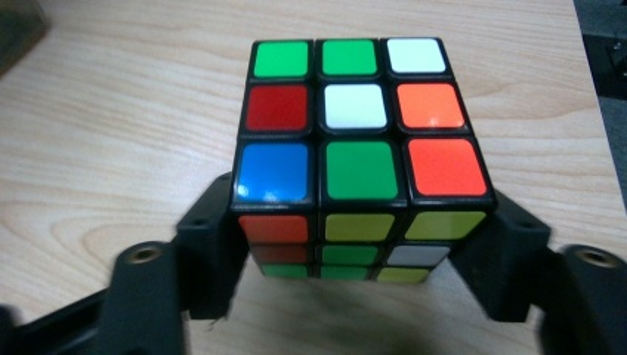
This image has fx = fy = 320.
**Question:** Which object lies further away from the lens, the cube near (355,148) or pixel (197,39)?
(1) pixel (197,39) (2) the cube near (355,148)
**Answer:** (1)

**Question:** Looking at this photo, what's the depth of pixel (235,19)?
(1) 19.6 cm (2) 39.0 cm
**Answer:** (1)

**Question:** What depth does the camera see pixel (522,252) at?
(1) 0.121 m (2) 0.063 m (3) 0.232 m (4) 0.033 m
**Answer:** (2)

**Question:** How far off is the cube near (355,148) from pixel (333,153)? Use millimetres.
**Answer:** 5 mm

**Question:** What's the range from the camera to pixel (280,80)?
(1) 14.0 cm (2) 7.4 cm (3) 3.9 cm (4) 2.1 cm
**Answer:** (2)

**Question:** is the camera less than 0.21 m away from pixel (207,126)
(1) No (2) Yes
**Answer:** (2)

